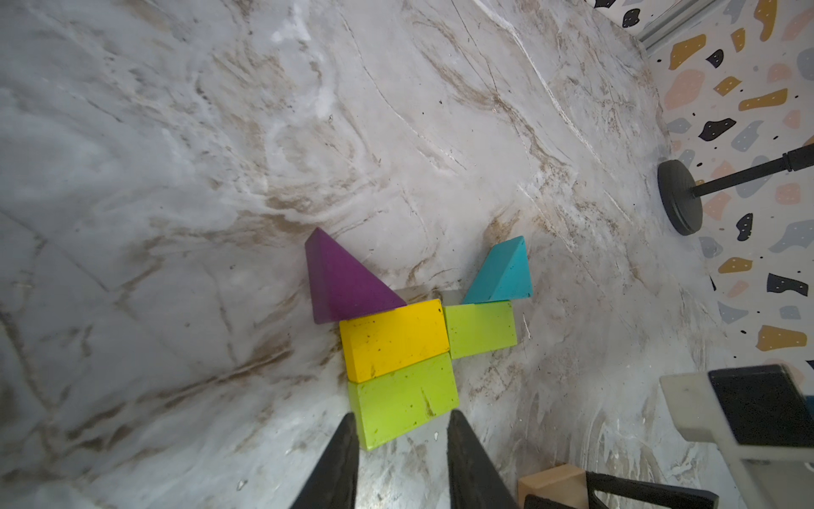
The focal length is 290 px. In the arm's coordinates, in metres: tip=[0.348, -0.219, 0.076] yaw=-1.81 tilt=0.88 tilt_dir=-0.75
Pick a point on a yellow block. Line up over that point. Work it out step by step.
Yellow block: at (394, 339)
Spot straight below the gripper: (341, 398)
Error right in the image ≈ 0.023 m
Error up in the image ≈ 0.027 m
Image right, in the arm's axes = (cos(yaw), sin(yaw)) = (cos(-1.81), sin(-1.81)) = (-0.237, -0.972)
Image up, in the arm's axes = (-sin(yaw), cos(yaw)) = (0.972, -0.237)
Move = error right × image right + error up × image up = 0.023 × (-0.237, -0.972) + 0.027 × (0.972, -0.237) = (0.021, -0.029) m
Target = tip + move = (0.348, -0.219) + (0.021, -0.029) = (0.369, -0.248) m
Length of the move = √(0.021² + (-0.029)²) = 0.036 m
Lined up already (within 0.02 m)? 0.036 ≥ 0.02, so no
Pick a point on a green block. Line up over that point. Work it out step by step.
Green block: at (404, 392)
Spot straight below the gripper: (341, 398)
Error right in the image ≈ 0.029 m
Error up in the image ≈ 0.002 m
Image right, in the arm's axes = (cos(yaw), sin(yaw)) = (cos(-1.81), sin(-1.81)) = (-0.237, -0.972)
Image up, in the arm's axes = (-sin(yaw), cos(yaw)) = (0.972, -0.237)
Move = error right × image right + error up × image up = 0.029 × (-0.237, -0.972) + 0.002 × (0.972, -0.237) = (-0.005, -0.029) m
Target = tip + move = (0.348, -0.219) + (-0.005, -0.029) = (0.343, -0.248) m
Length of the move = √((-0.005)² + (-0.029)²) = 0.029 m
Lined up already (within 0.02 m)? 0.029 ≥ 0.02, so no
